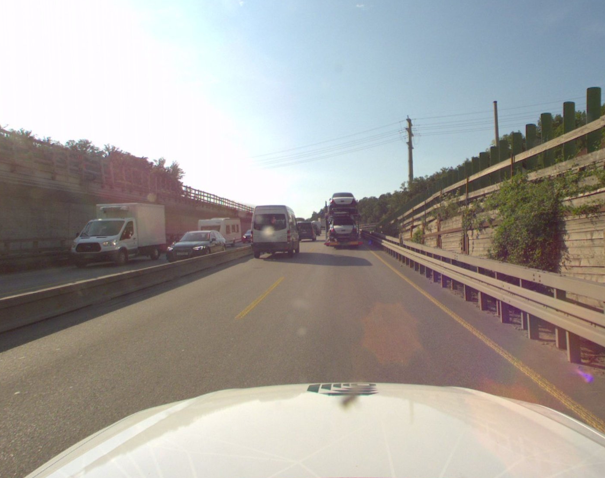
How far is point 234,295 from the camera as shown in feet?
32.5

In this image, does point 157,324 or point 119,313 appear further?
point 119,313

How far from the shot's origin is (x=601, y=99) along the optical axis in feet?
21.0

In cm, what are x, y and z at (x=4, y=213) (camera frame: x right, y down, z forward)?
(-1430, -125, 2163)

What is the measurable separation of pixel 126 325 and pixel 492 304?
658 centimetres

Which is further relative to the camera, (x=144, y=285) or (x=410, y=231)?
(x=410, y=231)

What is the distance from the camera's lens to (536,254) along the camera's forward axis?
6932mm

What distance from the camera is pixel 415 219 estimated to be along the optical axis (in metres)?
21.7

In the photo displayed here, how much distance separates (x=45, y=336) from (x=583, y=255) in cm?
814

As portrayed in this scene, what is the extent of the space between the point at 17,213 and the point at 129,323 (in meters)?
19.3

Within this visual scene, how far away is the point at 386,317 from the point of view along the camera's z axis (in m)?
7.08

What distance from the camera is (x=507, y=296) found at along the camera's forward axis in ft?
19.9

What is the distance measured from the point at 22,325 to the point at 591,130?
9.41 m

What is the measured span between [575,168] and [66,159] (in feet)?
82.1

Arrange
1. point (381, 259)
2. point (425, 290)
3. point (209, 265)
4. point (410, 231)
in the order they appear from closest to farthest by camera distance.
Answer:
point (425, 290)
point (209, 265)
point (381, 259)
point (410, 231)

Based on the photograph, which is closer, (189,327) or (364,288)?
(189,327)

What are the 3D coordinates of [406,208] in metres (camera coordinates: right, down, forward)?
(6.40, -1.81, 24.95)

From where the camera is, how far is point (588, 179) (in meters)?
6.10

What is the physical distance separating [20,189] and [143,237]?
658 cm

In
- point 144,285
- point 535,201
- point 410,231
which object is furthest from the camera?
point 410,231

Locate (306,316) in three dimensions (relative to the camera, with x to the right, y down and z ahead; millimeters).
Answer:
(117, 1314, 7332)

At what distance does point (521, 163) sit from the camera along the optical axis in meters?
9.24

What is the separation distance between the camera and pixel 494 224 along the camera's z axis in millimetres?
9053
